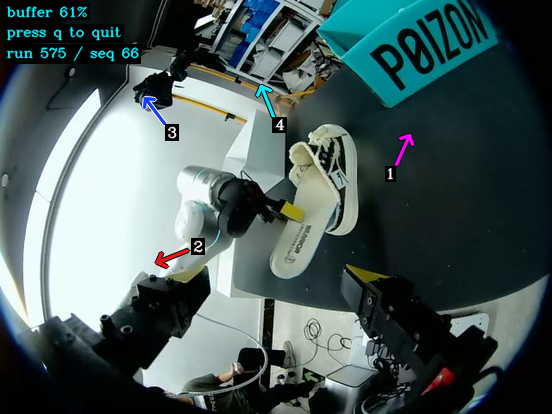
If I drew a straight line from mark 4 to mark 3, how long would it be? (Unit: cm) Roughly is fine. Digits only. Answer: 159
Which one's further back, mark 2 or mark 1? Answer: mark 2
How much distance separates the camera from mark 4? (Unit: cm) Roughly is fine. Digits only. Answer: 213
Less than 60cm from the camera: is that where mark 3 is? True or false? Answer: False
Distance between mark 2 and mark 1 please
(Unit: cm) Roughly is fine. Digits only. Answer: 172
